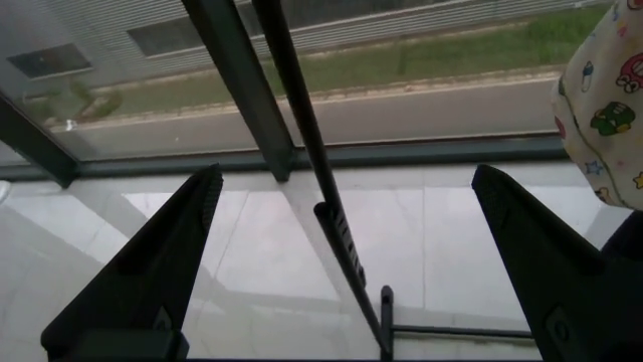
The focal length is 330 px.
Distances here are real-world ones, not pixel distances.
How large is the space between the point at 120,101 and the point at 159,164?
11.63 inches

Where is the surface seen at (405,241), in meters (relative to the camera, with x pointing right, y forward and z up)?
(0.270, 1.042, -0.192)

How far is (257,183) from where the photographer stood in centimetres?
128.2

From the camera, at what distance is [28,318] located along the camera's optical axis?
1.14m

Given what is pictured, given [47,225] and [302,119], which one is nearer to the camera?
[302,119]

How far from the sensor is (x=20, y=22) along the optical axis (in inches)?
40.63

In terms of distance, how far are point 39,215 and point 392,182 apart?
5.025 ft

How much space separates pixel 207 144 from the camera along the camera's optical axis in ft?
4.51

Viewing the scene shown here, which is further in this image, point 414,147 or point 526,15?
point 414,147

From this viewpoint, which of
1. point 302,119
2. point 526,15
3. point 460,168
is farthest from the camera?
point 460,168

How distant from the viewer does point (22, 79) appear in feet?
3.99

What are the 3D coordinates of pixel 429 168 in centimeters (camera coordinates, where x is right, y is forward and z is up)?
(38.5, 116.0, 4.6)

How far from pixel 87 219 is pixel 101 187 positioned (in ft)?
0.55

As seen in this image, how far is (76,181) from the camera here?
1519mm

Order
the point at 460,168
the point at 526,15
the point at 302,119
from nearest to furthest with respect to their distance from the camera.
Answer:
the point at 302,119 → the point at 526,15 → the point at 460,168

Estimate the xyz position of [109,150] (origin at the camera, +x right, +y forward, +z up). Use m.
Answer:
(-0.969, 1.491, 0.142)

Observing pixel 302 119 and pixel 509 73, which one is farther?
pixel 509 73

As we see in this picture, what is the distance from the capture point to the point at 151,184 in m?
1.40

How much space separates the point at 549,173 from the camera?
1034 mm

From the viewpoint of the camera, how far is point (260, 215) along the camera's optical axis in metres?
1.19

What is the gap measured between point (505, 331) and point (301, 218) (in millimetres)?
677

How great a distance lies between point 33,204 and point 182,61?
1.08 meters

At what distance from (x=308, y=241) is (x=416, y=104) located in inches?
23.26
